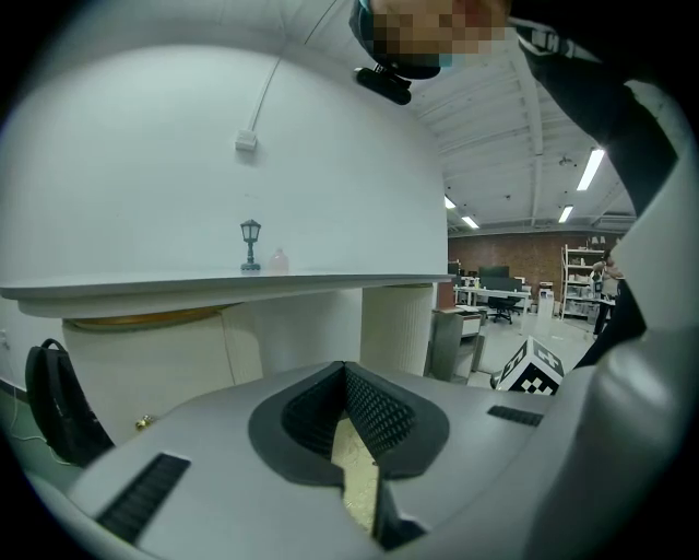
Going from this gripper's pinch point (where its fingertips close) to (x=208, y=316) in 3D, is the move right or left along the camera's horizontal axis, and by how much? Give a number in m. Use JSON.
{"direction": "left", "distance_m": 0.187}

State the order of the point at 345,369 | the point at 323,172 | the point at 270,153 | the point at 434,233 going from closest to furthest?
1. the point at 345,369
2. the point at 270,153
3. the point at 323,172
4. the point at 434,233

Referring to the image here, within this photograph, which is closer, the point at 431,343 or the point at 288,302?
the point at 288,302

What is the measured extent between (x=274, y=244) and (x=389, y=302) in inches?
19.51

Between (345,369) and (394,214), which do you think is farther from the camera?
(394,214)

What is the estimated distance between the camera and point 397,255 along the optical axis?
109.5cm

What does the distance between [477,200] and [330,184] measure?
4179mm

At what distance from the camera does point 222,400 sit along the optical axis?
55mm

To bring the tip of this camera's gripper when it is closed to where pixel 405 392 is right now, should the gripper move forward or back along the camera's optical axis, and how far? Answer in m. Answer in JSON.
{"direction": "back", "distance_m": 0.042}

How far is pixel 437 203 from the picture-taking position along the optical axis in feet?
4.868

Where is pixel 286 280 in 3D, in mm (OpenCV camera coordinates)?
(-63, 1, 167)

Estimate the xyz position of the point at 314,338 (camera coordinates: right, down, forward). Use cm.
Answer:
(-16.3, 29.7, 79.9)

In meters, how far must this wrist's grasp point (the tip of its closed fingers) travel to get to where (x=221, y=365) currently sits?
0.212

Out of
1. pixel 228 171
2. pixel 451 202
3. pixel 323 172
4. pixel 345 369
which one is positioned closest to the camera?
pixel 345 369

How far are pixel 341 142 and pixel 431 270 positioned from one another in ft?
4.145

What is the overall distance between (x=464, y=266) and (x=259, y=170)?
20.022ft

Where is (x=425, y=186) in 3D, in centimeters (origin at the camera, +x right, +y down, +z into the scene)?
(74.2, -87.7, 133.6)

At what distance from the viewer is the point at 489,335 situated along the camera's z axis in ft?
7.322

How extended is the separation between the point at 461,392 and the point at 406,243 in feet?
3.980

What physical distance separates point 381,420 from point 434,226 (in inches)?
67.06

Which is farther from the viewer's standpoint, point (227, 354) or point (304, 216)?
point (304, 216)

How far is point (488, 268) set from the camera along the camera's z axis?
2.544 meters

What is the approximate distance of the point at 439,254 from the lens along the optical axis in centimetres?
152.6

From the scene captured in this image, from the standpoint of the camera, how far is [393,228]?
1061 millimetres

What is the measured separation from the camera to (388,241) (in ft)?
3.388

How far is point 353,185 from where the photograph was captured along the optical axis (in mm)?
847

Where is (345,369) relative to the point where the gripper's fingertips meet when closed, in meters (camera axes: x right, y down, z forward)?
(-0.008, 0.005, -0.010)
